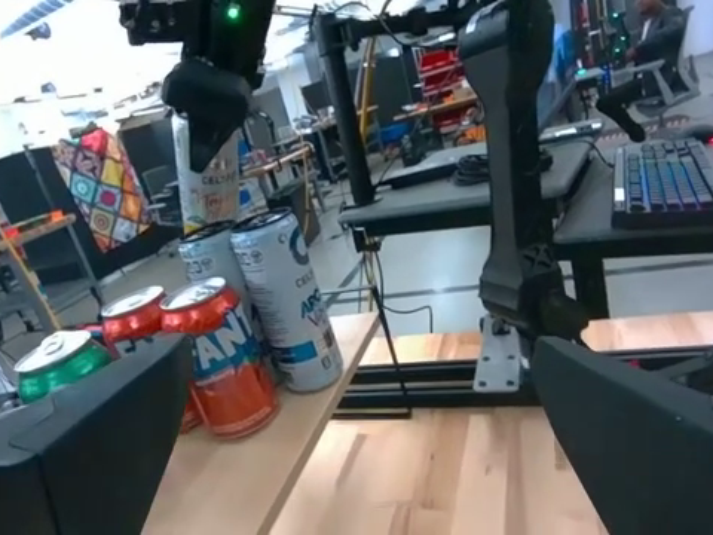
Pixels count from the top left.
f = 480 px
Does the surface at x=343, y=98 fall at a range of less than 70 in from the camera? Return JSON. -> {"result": true}
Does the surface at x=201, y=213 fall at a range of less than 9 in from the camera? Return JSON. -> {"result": false}
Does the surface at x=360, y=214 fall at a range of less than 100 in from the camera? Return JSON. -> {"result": true}
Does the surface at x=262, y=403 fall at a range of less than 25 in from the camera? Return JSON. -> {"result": true}
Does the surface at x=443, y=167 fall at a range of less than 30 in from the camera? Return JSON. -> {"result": false}
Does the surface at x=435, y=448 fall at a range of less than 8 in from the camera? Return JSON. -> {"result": false}
